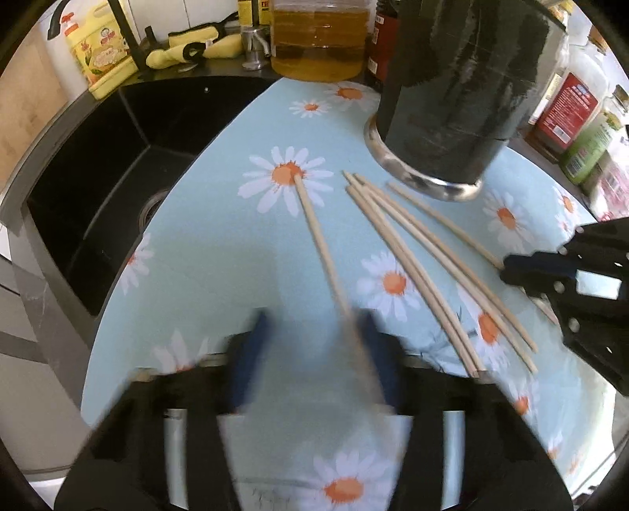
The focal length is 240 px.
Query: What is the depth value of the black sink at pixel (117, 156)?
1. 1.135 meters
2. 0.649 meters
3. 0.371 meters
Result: 3
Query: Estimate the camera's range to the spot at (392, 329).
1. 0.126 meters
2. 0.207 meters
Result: 1
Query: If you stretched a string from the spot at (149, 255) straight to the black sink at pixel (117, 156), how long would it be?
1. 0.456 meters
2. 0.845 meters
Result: 1
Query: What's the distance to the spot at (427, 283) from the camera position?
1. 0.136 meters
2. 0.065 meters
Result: 1
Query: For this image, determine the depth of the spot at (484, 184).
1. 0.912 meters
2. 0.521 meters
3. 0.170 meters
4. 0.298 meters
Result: 3
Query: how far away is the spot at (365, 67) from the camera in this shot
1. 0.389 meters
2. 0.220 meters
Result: 2
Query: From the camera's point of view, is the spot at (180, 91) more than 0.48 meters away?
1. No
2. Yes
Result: 1
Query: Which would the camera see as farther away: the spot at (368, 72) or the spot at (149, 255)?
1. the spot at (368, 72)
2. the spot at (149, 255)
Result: 1
